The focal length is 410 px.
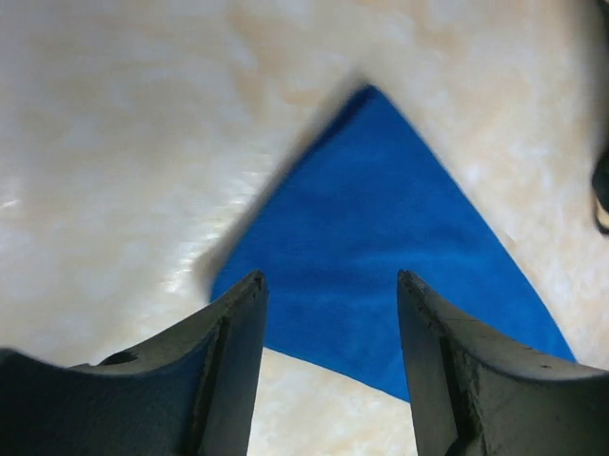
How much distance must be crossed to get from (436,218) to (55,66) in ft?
0.718

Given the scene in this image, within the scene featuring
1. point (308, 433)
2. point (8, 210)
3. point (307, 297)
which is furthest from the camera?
point (308, 433)

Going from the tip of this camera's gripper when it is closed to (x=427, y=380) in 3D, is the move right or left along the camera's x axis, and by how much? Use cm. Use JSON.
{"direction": "right", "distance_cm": 2.1}

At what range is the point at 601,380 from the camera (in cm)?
3.9

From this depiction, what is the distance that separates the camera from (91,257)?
7.36 inches

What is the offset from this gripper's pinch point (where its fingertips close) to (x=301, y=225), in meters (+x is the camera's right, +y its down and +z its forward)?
(-0.012, -0.021, 0.078)

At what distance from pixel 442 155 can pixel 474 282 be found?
123 millimetres

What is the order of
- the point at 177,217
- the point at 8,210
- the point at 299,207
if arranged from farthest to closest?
the point at 299,207
the point at 177,217
the point at 8,210

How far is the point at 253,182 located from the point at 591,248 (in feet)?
1.212

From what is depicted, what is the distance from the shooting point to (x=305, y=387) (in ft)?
0.943

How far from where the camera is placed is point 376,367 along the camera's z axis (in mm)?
310

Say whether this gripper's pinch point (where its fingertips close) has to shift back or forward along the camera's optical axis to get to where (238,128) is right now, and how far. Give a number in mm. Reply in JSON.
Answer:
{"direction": "forward", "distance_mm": 42}

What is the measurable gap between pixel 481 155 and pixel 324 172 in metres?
0.119

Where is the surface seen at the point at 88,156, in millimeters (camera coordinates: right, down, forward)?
(-86, -29, 170)

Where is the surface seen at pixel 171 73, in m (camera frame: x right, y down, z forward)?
(-0.054, -0.063, 0.170)

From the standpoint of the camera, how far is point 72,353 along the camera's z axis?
0.663ft

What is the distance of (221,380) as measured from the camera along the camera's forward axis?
0.282 ft

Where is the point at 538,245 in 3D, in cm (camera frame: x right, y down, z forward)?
(20.5, 1.5, 34.6)

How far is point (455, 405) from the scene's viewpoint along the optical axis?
0.079 meters

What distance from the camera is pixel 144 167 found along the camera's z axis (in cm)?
18.1

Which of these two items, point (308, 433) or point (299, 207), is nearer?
point (299, 207)

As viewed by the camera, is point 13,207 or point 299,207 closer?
point 13,207

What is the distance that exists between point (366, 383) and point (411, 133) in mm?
194

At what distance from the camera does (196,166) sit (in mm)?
190

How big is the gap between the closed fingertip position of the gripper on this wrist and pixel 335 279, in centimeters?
10.4

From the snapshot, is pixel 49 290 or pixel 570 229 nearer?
pixel 49 290

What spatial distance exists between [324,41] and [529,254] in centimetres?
26.7
